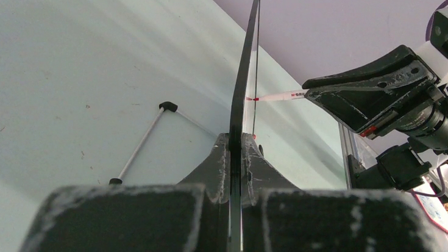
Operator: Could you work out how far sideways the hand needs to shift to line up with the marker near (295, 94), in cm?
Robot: right by 6.6
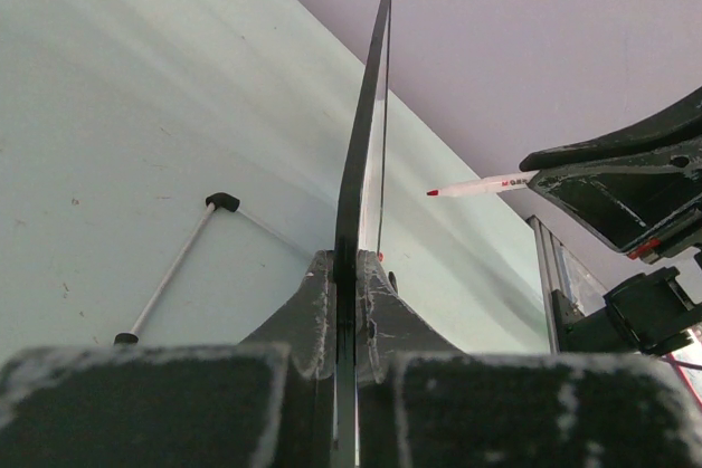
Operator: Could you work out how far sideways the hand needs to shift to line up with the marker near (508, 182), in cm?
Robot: right by 9.5
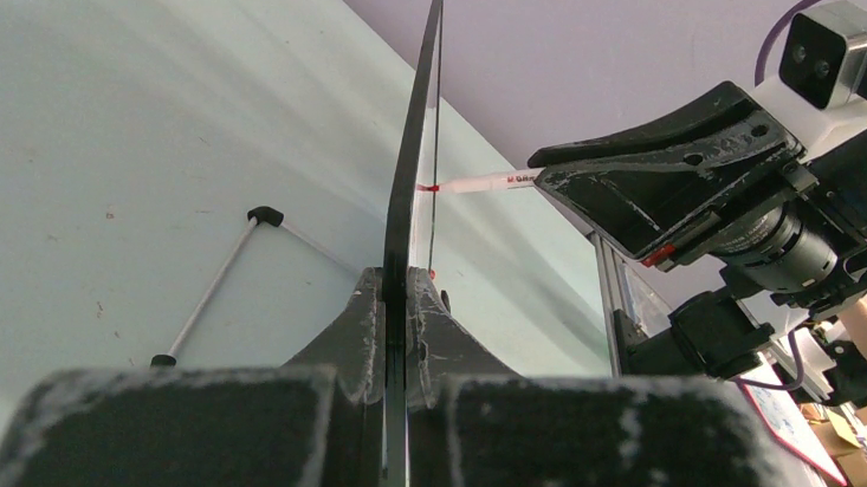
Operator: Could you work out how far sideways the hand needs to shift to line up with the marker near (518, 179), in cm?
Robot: right by 6.6
